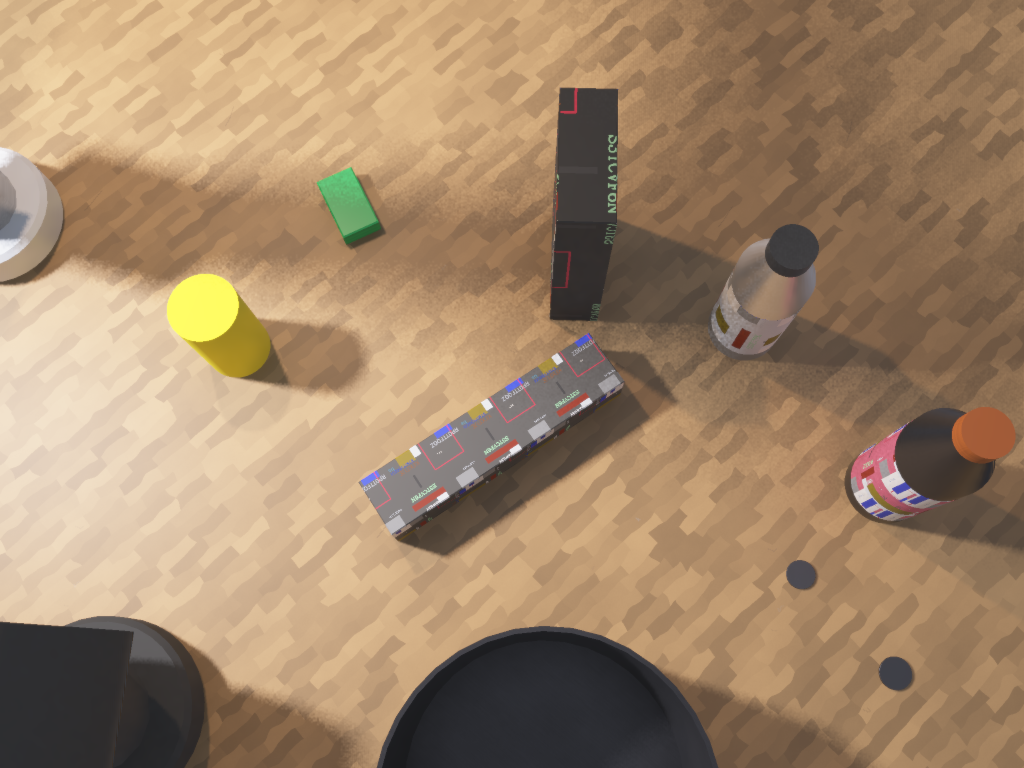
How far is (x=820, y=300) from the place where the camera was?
769 millimetres

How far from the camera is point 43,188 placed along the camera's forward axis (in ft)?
2.518

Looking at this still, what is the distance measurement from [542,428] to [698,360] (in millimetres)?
139

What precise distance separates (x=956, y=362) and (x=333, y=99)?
0.529m

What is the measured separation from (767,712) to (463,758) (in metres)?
0.210

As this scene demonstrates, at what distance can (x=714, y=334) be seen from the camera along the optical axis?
2.454ft

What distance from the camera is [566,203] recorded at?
60.0 cm

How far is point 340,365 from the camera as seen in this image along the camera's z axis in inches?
29.93

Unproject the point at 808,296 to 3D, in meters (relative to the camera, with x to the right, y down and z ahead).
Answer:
(0.193, -0.057, 0.654)

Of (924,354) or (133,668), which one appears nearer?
(133,668)

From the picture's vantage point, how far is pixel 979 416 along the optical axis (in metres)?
0.566

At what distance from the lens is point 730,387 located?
0.751 metres

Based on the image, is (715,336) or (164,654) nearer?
(164,654)

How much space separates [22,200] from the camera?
762 millimetres

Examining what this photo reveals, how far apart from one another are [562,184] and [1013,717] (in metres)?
0.474

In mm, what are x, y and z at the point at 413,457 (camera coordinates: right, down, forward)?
(-69, 51, 701)
